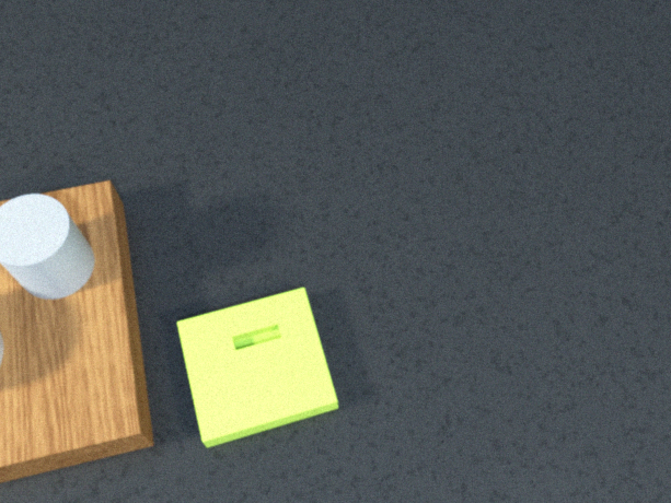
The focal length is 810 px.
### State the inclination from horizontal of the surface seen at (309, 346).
0°.

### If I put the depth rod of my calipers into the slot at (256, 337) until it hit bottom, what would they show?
7 mm.

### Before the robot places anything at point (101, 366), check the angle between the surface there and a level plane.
0°.

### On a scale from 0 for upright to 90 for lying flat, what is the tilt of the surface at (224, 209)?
90°.

